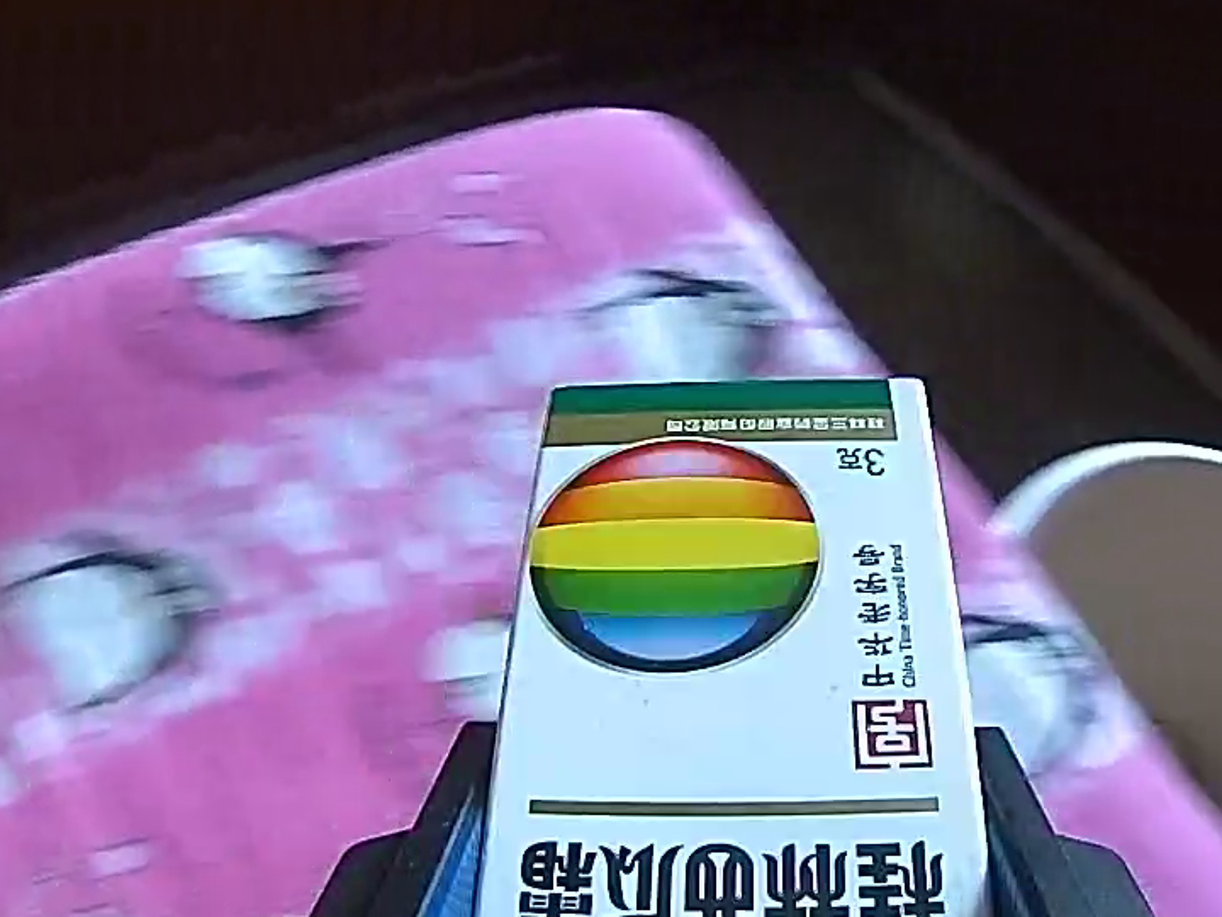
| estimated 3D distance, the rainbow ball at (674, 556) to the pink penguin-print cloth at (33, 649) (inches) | 9 |
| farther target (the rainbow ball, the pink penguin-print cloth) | pink penguin-print cloth |
